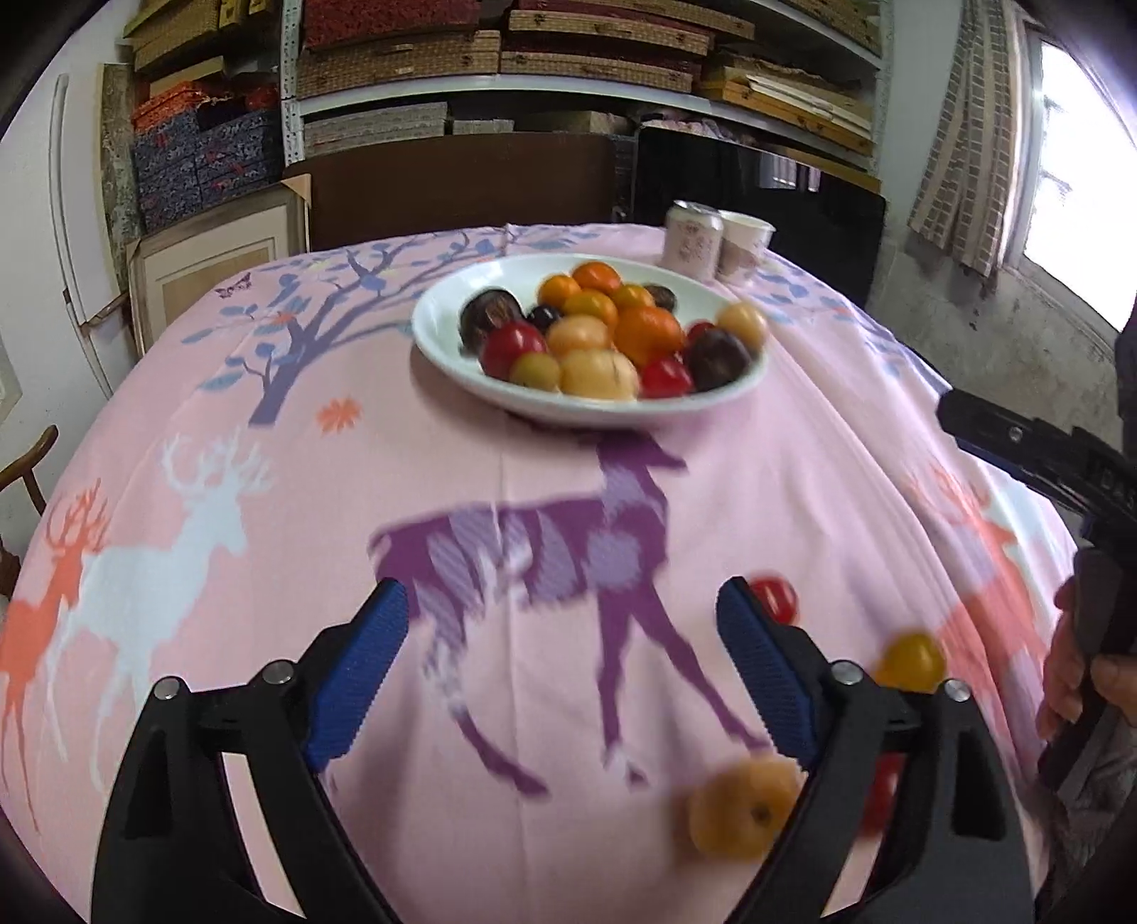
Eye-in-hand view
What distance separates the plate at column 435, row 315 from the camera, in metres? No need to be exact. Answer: 0.30m
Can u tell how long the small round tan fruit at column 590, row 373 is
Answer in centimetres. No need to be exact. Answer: 4cm
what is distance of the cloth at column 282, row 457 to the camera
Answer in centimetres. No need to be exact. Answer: 22cm
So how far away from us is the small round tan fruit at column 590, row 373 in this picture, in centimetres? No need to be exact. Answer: 22cm
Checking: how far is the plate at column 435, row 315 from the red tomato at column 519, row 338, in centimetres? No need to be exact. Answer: 10cm
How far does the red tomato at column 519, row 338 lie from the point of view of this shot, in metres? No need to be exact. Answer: 0.24m
